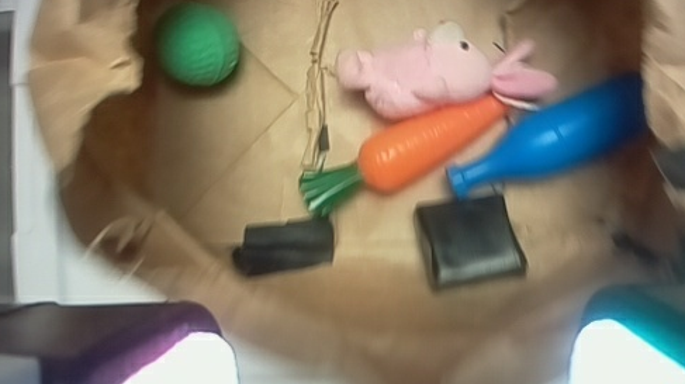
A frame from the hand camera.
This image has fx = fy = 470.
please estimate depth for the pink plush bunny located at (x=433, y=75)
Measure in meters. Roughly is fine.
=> 0.22m
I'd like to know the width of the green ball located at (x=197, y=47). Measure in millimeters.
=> 39mm
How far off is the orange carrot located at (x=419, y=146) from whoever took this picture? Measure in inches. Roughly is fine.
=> 9in
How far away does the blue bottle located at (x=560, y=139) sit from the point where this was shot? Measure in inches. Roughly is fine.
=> 9in
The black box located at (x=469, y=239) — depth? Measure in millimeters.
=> 228mm
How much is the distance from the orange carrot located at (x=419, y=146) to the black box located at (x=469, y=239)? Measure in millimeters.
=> 52mm
